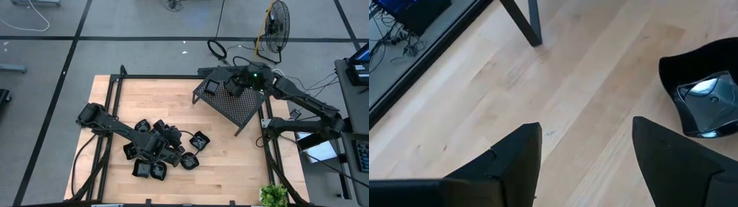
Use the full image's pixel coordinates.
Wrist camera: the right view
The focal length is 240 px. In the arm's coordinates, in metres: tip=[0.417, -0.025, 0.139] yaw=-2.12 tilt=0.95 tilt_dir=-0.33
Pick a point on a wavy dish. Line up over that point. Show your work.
Wavy dish: at (724, 96)
Spot straight below the gripper: (618, 182)
Offset right in the image: about 0.114 m
Offset up in the image: about 0.074 m
Image right, in the arm's axes = (cos(yaw), sin(yaw)) = (cos(-2.12), sin(-2.12)) = (-0.522, -0.853)
Image up, in the arm's axes = (-sin(yaw), cos(yaw)) = (0.853, -0.522)
Move = offset right * image right + offset up * image up = 0.114 * (-0.522, -0.853) + 0.074 * (0.853, -0.522) = (0.004, -0.136) m
Target = tip + move = (0.417, -0.025) + (0.004, -0.136) = (0.421, -0.161) m
Distance to move = sqrt(0.004^2 + (-0.136)^2) = 0.136 m
Already lined up (within 0.02 m)? 0.136 >= 0.02, so no
